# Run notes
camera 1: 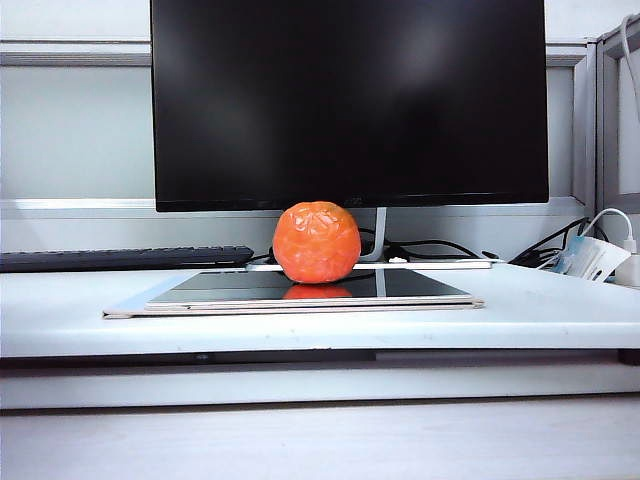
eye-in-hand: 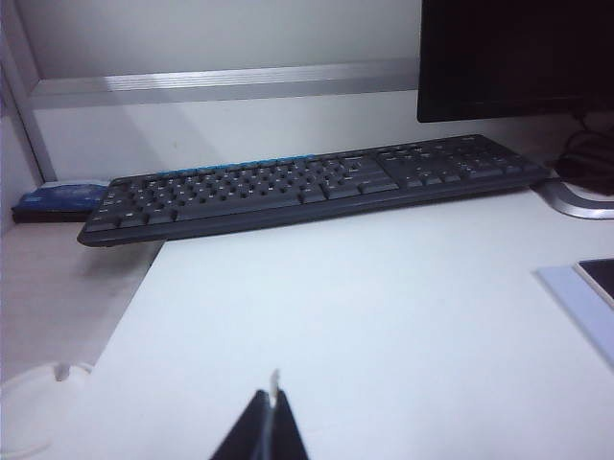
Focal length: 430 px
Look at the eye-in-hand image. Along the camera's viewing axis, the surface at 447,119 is 39.7cm out.
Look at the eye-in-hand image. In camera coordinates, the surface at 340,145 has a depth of 57.7cm.
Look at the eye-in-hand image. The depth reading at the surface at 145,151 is 57.7cm.
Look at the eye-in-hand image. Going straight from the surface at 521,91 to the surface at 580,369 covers 24.7cm.
